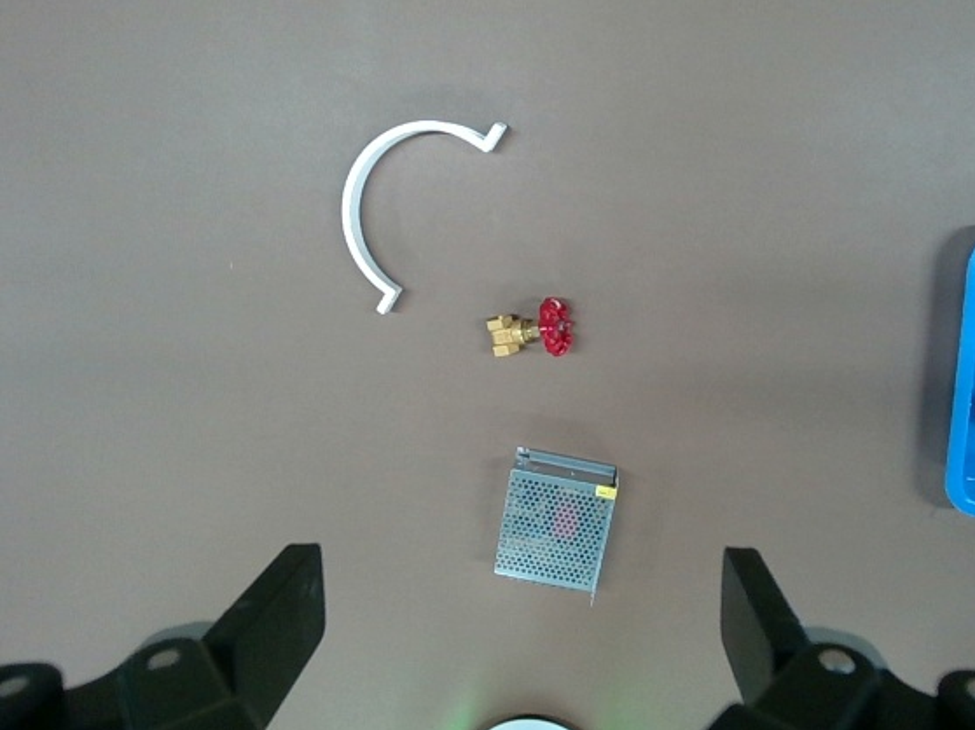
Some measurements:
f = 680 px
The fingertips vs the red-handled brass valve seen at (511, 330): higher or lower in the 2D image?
lower
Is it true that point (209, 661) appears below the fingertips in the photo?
yes
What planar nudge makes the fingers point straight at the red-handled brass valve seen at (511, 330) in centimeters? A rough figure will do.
left 4 cm, up 2 cm
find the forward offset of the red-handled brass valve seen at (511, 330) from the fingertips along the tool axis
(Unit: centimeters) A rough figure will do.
~45 cm
